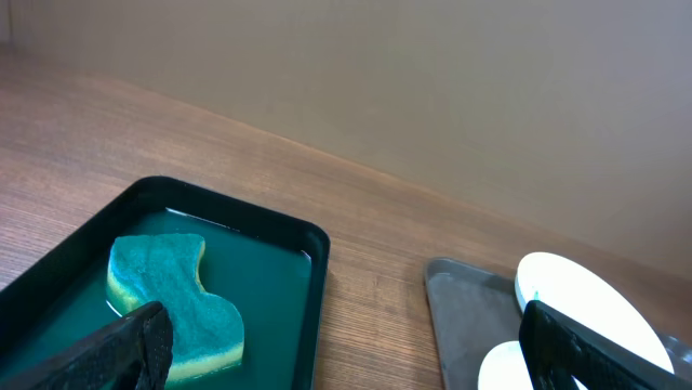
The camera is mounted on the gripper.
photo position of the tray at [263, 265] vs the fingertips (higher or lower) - higher
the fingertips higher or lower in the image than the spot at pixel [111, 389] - higher
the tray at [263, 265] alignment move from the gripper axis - left by 0.079 metres; down by 0.133 metres
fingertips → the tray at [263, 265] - 0.251 metres
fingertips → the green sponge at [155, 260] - 0.214 metres
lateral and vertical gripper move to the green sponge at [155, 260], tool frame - left by 0.140 metres; down by 0.083 metres
